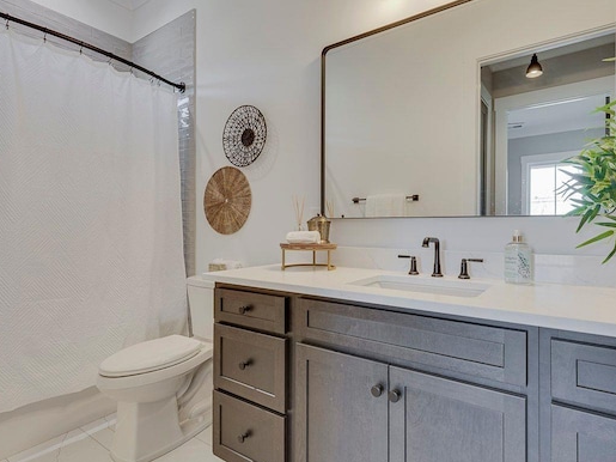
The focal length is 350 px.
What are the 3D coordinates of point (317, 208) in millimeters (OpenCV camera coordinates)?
(55, -117, 1827)

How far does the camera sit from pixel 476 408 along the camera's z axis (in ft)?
2.86

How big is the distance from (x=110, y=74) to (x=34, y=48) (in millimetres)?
357

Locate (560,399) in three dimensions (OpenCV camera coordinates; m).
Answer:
(0.57, 0.38, 0.77)

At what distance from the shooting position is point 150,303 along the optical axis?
2.23 metres

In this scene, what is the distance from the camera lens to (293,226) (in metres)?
1.92

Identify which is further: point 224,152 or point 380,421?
point 224,152

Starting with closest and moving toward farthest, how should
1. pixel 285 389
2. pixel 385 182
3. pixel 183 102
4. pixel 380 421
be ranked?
pixel 380 421 < pixel 285 389 < pixel 385 182 < pixel 183 102

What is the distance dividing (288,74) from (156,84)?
1043 mm

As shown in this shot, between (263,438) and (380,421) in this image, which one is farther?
(263,438)

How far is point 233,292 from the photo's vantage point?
1.41 m

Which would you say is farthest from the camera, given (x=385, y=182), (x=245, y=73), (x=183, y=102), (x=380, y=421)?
(x=183, y=102)

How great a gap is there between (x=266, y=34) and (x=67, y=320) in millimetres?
1902

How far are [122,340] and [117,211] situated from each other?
749mm

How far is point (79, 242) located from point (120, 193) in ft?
1.14

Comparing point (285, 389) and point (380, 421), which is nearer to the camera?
point (380, 421)

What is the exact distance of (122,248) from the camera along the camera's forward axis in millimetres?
2122

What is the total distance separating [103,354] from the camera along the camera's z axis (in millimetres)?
2024

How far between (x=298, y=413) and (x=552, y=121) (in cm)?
136

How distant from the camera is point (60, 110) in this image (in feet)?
6.26

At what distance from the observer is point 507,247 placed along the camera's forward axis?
1.22 metres

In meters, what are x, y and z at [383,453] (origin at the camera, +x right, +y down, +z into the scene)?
(0.22, 0.65, 1.03)

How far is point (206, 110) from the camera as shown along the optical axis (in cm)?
238
